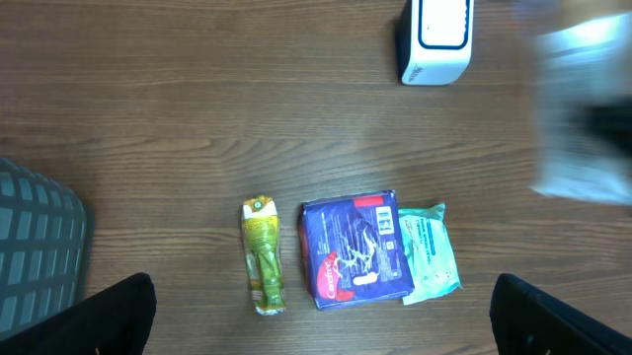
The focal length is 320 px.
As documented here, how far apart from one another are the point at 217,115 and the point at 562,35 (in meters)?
0.59

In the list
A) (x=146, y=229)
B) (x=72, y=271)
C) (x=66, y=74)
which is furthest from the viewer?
(x=66, y=74)

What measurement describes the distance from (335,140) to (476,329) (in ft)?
1.07

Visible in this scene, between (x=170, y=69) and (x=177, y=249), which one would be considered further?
(x=170, y=69)

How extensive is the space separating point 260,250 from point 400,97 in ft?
1.01

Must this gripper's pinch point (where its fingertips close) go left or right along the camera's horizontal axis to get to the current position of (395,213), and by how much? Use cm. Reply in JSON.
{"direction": "right", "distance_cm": 9.7}

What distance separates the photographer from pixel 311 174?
452mm

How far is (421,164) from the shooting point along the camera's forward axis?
47.1cm

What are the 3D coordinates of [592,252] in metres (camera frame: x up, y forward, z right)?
(-0.111, 0.471, 0.407)

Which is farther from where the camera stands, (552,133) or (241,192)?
(552,133)

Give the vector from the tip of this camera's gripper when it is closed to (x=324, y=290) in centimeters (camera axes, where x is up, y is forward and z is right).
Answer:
(-9.5, 27.3, 0.8)

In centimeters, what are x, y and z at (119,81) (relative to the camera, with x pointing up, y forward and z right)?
(13.8, 45.1, -28.1)

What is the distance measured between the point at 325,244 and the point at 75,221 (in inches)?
11.37

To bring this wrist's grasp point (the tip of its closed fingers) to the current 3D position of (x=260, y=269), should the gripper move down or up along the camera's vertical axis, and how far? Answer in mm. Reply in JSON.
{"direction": "down", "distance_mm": 72}

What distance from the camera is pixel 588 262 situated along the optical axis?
18.39 inches

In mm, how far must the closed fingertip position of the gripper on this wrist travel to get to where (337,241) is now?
288

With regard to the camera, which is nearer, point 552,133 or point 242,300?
point 242,300

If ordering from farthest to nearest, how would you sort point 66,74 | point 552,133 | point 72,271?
point 552,133 → point 66,74 → point 72,271

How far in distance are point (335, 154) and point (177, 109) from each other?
0.23m

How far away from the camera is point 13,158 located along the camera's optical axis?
16.39 inches

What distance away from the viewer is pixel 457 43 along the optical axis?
44.0 cm

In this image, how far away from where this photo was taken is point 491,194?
1.551ft

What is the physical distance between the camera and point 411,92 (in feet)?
1.62

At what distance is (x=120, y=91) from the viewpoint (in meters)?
0.45

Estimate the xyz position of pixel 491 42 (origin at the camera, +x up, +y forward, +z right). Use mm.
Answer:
(224, 524, 285)

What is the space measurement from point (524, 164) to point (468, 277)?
0.648 ft

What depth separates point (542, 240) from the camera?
46.7 centimetres
